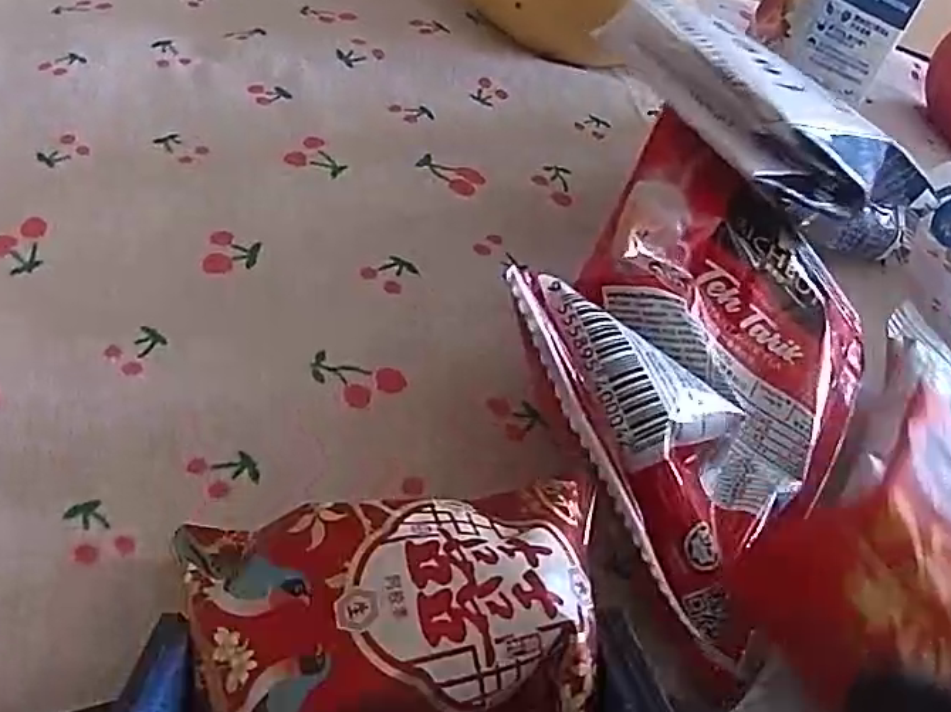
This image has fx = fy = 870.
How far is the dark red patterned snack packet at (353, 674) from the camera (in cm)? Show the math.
Real size ≈ 4.9 cm
Opposite edges: (196, 690), (591, 652)
Apparent size = √((591 − 196)² + (690 − 652)²) = 397 px
Distance = focal length × real size ÷ apparent size = 870 × 4.9 ÷ 397 = 10.7 cm
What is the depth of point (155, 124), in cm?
20.5
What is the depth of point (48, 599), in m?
0.126
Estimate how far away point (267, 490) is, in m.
0.148
